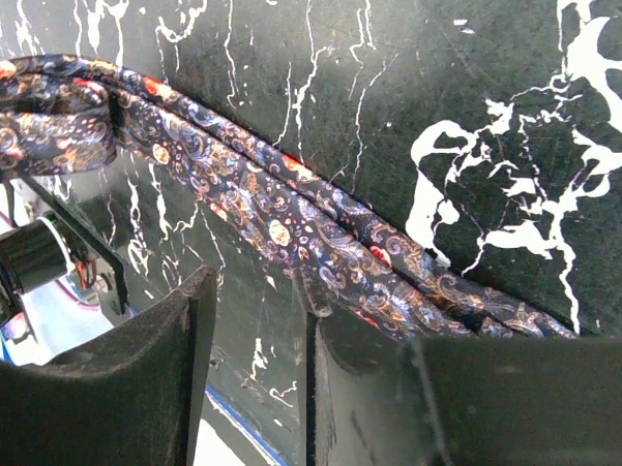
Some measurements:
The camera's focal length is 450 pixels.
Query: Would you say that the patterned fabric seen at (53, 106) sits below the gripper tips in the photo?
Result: no
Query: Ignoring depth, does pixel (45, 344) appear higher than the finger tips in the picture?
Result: no
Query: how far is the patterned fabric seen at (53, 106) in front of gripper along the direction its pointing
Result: ~0.10 metres
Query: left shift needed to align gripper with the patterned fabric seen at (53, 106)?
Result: yes
